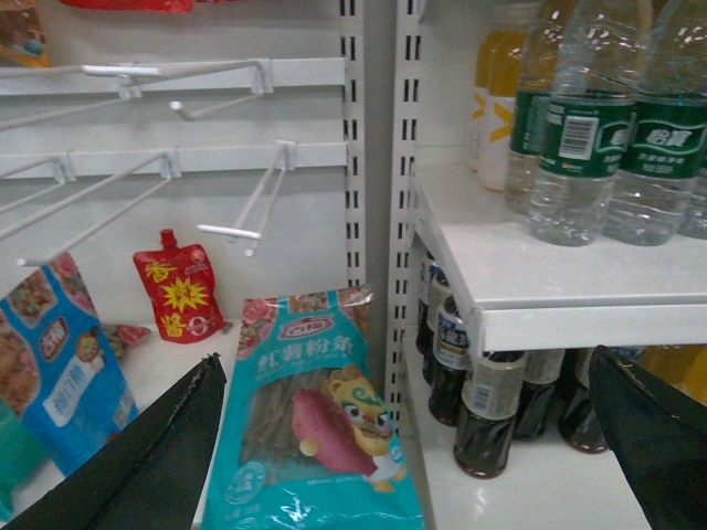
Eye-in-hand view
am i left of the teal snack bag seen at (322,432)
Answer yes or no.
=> No.
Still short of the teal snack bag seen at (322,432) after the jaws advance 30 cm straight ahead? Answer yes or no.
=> No.
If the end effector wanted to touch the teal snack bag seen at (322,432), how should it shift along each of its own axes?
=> 4.8 cm to the left / 29.8 cm down / 23.4 cm forward.
